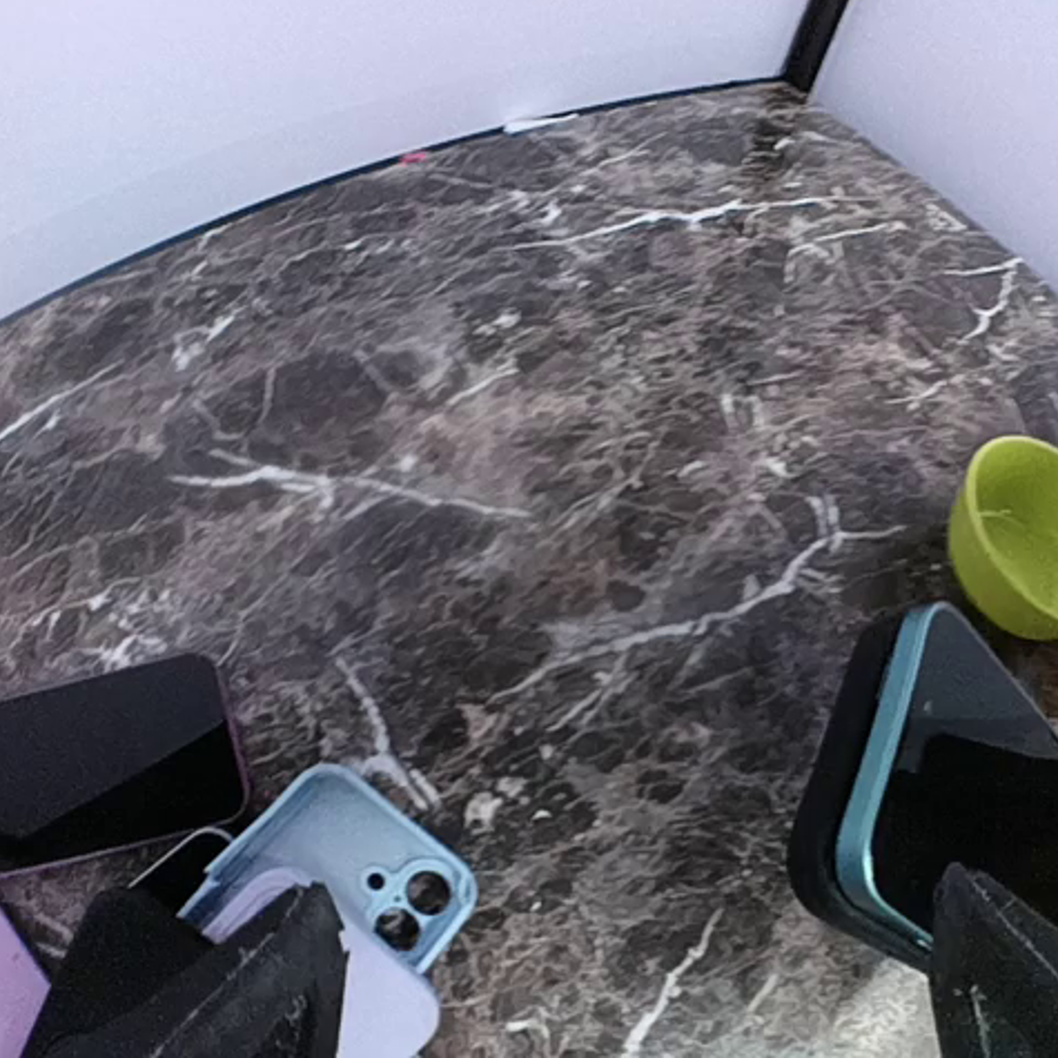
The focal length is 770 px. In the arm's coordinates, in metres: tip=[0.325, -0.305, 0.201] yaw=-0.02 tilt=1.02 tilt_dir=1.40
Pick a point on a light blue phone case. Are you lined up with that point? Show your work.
Light blue phone case: at (858, 823)
Going straight down, the gripper lands at: (518, 959)
Error right in the image ≈ 0.044 m
Error up in the image ≈ 0.019 m
Image right, in the arm's axes = (cos(yaw), sin(yaw)) = (cos(-0.02), sin(-0.02)) = (1.000, -0.020)
Image up, in the arm's axes = (-sin(yaw), cos(yaw)) = (0.020, 1.000)
Move = error right · image right + error up · image up = 0.044 · (1.000, -0.020) + 0.019 · (0.020, 1.000) = (0.044, 0.018) m
Goal = tip + move = (0.325, -0.305) + (0.044, 0.018) = (0.369, -0.287) m
Length of the move = √(0.044² + 0.018²) = 0.048 m
Lined up (within 0.02 m)? 0.048 ≥ 0.02, so no
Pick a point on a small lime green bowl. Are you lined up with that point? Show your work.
Small lime green bowl: at (1043, 551)
Going straight down, the gripper lands at: (518, 959)
Error right in the image ≈ 0.275 m
Error up in the image ≈ 0.193 m
Image right, in the arm's axes = (cos(yaw), sin(yaw)) = (cos(-0.02), sin(-0.02)) = (1.000, -0.020)
Image up, in the arm's axes = (-sin(yaw), cos(yaw)) = (0.020, 1.000)
Move = error right · image right + error up · image up = 0.275 · (1.000, -0.020) + 0.193 · (0.020, 1.000) = (0.279, 0.188) m
Goal = tip + move = (0.325, -0.305) + (0.279, 0.188) = (0.604, -0.117) m
Length of the move = √(0.279² + 0.188²) = 0.336 m
Lined up (within 0.02 m)? 0.336 ≥ 0.02, so no
